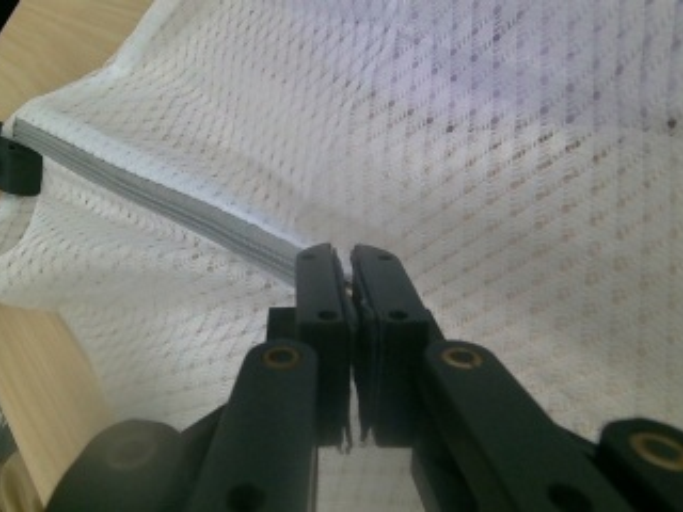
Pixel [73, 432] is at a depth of twenty centimetres.
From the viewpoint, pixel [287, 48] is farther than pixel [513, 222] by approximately five centimetres.
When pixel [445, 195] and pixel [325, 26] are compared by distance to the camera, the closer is pixel [445, 195].
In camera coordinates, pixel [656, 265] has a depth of eleven centimetres.
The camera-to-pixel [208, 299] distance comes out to sixteen centimetres.
